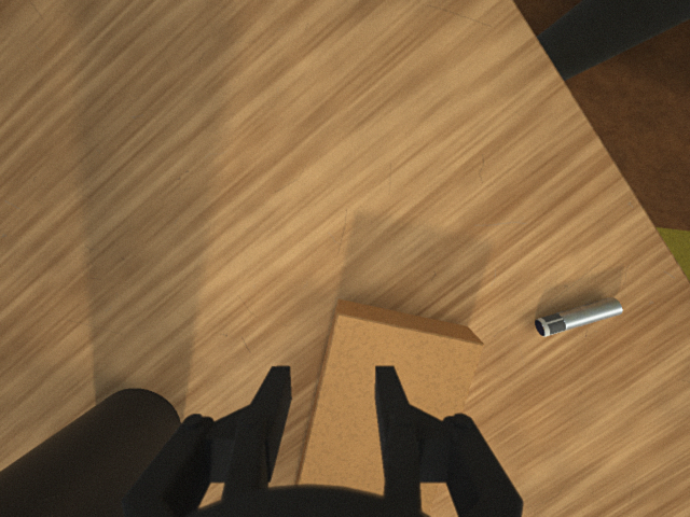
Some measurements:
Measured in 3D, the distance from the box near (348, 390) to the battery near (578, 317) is 5.2 inches.
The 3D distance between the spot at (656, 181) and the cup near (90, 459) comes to 32.3 inches.
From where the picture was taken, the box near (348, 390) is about 7.2 inches away.
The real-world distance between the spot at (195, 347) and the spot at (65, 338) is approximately 3.0 inches.
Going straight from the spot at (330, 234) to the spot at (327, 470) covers 5.2 inches.
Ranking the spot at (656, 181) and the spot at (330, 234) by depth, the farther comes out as the spot at (656, 181).
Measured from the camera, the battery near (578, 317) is 7.6 inches away.
